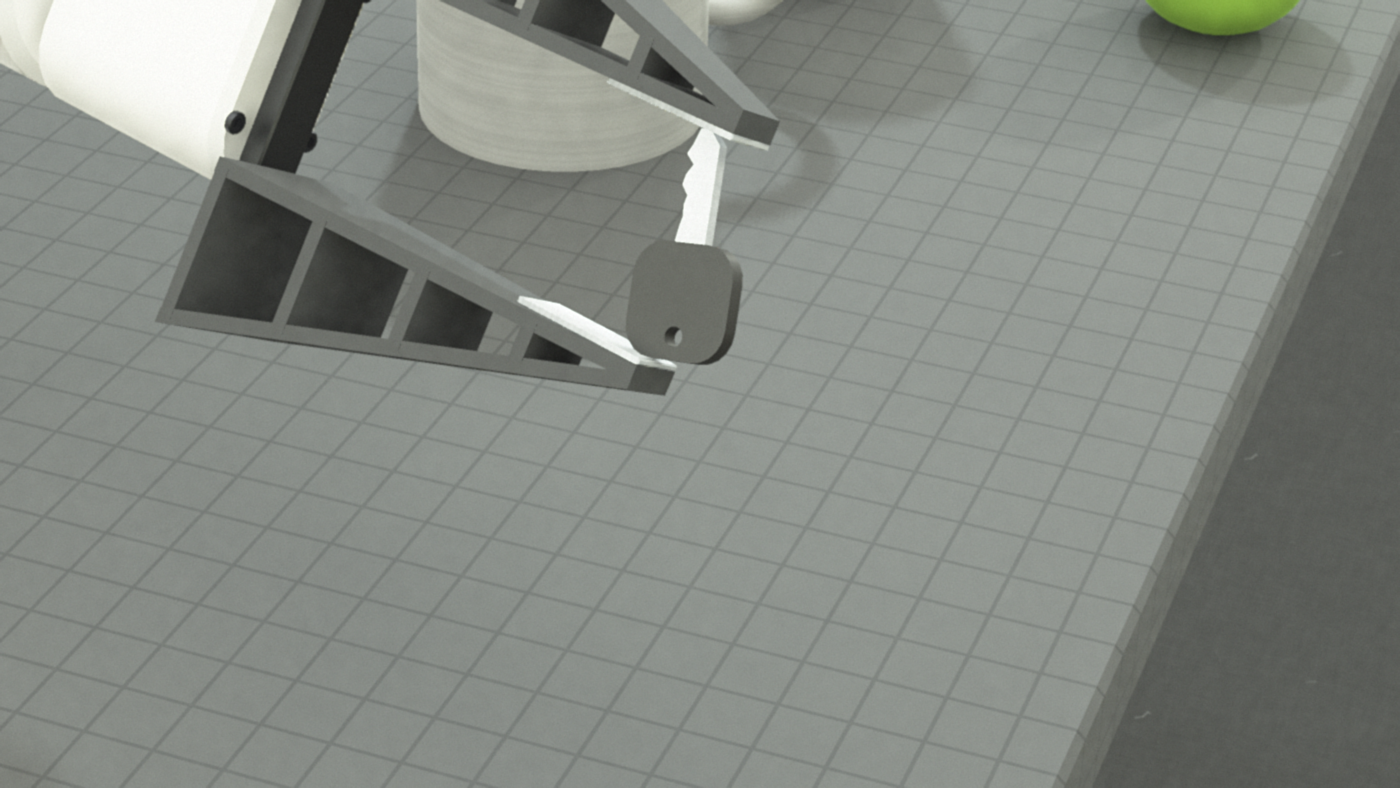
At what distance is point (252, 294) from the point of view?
64.0 centimetres

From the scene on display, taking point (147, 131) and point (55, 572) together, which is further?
point (55, 572)

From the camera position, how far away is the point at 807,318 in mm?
808

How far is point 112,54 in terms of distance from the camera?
25.29 inches

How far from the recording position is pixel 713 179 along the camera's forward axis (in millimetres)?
577

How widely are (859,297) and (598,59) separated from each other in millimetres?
247

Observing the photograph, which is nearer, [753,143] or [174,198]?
[753,143]

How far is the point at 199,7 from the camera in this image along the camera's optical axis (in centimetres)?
63.1

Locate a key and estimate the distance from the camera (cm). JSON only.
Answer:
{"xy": [688, 275], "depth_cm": 57.7}

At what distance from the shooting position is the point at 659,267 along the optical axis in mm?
581

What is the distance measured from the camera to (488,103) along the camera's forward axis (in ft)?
2.85

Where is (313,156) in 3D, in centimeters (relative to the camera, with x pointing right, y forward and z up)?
(-11.1, 87.8, 6.8)

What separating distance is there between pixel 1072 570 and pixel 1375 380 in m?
1.86

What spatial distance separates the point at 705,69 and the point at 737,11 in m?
0.33

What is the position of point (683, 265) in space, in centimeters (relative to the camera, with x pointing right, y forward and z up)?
(-0.3, 57.8, 2.4)

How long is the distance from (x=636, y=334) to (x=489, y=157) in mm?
305

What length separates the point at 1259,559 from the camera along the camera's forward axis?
7.503ft

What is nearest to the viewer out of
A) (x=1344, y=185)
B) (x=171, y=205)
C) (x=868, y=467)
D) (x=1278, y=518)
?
(x=868, y=467)
